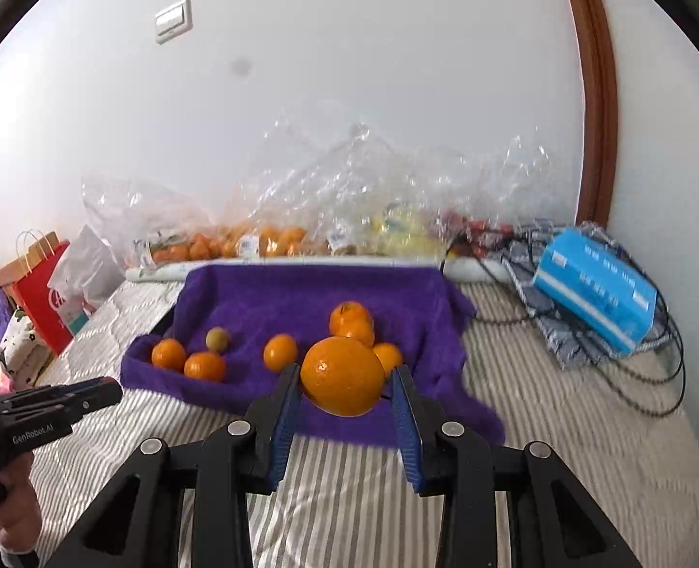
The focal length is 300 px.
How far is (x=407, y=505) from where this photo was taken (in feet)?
0.533

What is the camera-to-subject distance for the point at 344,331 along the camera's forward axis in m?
0.265

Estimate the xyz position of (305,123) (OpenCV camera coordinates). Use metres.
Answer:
(-0.074, -0.275, 0.452)

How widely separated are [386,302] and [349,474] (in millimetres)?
206

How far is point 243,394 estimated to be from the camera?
8.65 inches

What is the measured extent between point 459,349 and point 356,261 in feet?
0.626

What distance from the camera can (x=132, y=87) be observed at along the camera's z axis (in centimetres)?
40.4

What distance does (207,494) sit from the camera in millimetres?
48

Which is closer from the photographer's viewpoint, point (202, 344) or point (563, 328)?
point (563, 328)

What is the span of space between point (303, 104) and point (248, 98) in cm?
10.2

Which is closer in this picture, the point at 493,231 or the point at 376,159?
the point at 493,231

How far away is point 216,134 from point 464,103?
44.6cm

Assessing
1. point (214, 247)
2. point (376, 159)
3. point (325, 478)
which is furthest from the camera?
point (214, 247)

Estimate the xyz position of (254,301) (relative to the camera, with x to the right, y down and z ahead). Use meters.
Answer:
(-0.127, 0.023, 0.383)

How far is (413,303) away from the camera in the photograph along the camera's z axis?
0.338 metres

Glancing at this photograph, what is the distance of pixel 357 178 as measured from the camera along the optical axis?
1.442 feet

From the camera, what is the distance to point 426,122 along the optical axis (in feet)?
1.425

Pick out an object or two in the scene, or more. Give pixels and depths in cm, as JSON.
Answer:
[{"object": "striped quilt", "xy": [341, 490], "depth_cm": 17.9}, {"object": "blue tissue pack", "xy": [596, 292], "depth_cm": 23.3}]
